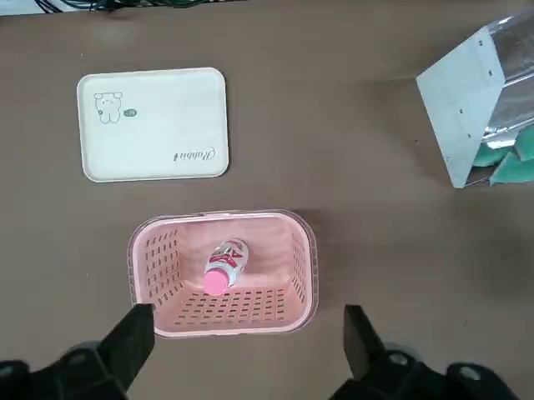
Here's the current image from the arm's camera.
Would someone be mistaken to describe the pink basket at pixel (273, 297) as smaller than the cap at pixel (215, 278)?
Answer: yes
Suppose the right arm holds the cap at pixel (215, 278) and the left arm holds the pink basket at pixel (273, 297), each across its width. Which arm has its fingers closer together, right arm or left arm?
Answer: right arm
